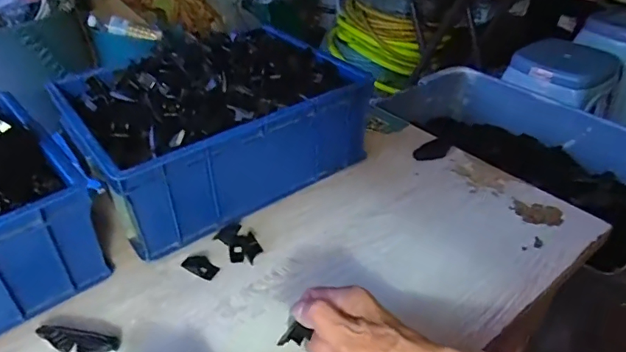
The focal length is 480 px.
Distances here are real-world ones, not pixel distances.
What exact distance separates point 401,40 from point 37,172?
1782 millimetres

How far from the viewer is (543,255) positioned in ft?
1.740

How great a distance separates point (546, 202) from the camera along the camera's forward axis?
23.79 inches

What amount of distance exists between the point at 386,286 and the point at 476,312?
0.306ft

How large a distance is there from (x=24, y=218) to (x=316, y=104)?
322 millimetres

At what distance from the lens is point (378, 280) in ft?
1.696

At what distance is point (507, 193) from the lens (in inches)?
24.52

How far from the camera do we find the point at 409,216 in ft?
1.961

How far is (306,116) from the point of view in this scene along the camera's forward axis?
57.6 centimetres

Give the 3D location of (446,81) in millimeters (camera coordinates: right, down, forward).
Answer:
(280, -198, 1011)

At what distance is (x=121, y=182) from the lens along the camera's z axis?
45.7 cm

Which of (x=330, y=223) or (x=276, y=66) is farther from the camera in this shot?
(x=276, y=66)

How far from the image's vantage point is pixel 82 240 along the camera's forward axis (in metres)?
0.474

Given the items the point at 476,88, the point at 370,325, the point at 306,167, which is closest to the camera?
the point at 370,325

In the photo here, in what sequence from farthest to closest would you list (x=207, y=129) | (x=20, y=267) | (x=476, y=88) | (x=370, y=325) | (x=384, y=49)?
(x=384, y=49)
(x=476, y=88)
(x=207, y=129)
(x=20, y=267)
(x=370, y=325)

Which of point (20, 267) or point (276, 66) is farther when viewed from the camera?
point (276, 66)

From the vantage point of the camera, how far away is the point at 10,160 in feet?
1.587

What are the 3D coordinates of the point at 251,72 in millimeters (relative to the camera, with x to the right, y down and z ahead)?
(-79, -133, 619)

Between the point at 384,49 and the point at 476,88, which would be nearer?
the point at 476,88

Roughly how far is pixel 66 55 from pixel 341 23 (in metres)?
1.175

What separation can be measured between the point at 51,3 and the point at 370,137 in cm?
106.2

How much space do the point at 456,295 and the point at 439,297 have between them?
0.058 feet

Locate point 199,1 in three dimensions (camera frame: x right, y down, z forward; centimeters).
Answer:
(-47.7, -73.0, 202.1)
